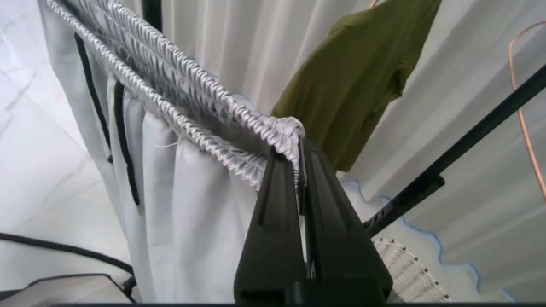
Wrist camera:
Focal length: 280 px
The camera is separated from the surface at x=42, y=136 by 44.7 in.
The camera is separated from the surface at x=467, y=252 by 48.3 in.
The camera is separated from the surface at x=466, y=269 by 50.3 in.
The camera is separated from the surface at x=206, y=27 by 58.4 in.
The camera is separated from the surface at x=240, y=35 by 53.0 in.
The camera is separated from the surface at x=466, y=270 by 50.2 in.
